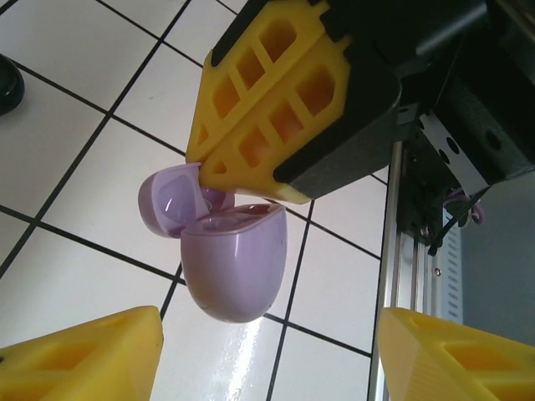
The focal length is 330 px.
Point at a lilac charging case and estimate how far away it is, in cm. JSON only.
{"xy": [232, 246], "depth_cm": 8.1}
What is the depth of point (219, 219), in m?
0.099
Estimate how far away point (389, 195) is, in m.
0.399
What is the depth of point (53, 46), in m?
0.258
